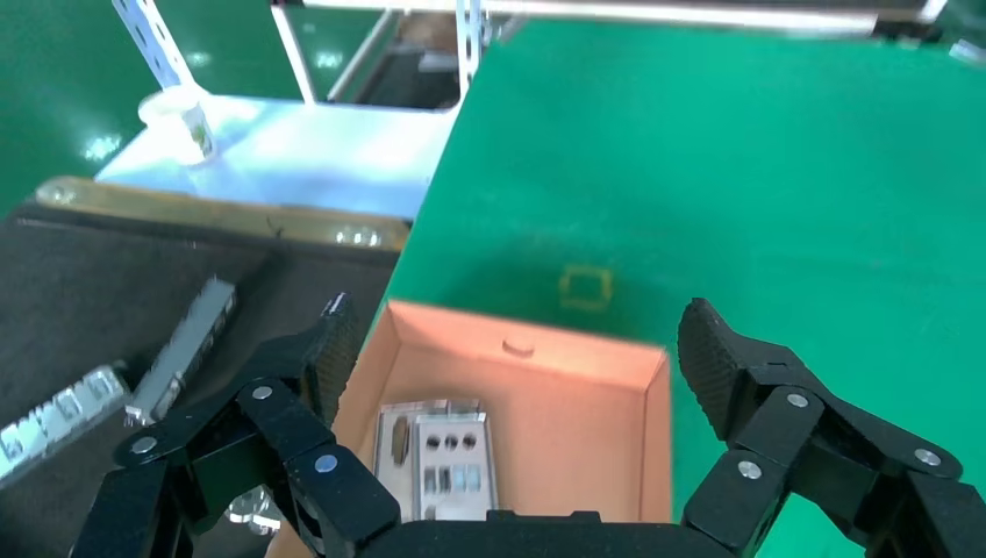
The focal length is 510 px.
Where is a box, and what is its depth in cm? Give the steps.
Position in the image: (570, 388)
Edges: (498, 491), (528, 324)
Size in the image = sqrt((528 - 498)^2 + (491 - 324)^2) = 170 px
Physical size: about 10.0 cm
Depth = focal length * physical size / size in the image = 510 * 10.0 / 170 = 30.0 cm
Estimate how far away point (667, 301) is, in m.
0.374
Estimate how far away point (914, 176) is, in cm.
44.8
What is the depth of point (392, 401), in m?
0.331
